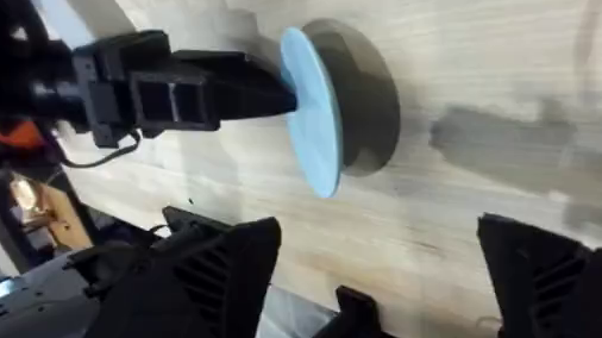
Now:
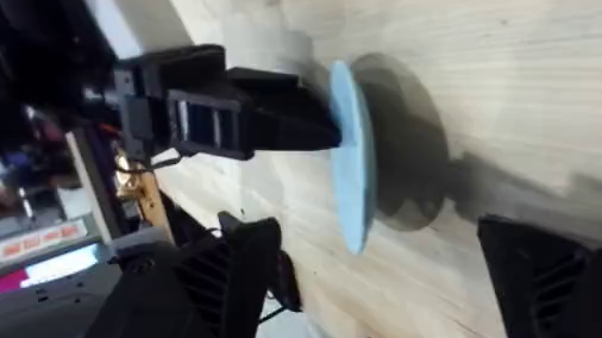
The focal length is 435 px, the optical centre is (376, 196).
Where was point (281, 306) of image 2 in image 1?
hidden
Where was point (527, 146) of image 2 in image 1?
[464, 78]
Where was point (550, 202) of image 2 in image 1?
[487, 120]
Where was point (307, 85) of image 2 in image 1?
[254, 58]
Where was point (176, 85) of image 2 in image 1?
[136, 66]
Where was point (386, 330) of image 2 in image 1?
[356, 272]
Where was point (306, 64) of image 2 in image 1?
[250, 40]
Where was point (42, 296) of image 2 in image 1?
[1, 311]
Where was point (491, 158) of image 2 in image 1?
[436, 94]
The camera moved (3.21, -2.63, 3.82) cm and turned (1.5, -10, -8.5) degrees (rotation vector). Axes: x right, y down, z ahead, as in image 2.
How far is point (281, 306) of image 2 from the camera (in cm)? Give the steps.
In image 1: hidden, so can't triangulate
Estimated depth ~ 52.7 cm
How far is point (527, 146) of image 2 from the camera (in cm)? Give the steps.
In image 1: (464, 78)
Lens distortion: small
Corrected for the turn = (464, 78) rotated by (-1.5, 10, 8.5) degrees = (563, 105)
Shift in y = 105 - 146 = -41 px
Pixels from centre = 105 - 196 = -91 px
Depth = (focal length * move down - pixels from centre * move ahead) / shift = (435 * (-2.63) - (-91) * 3.82) / (-41) = (-1144.05 - (-347.62)) / (-41) = -796.43 / (-41) = 19.4 cm
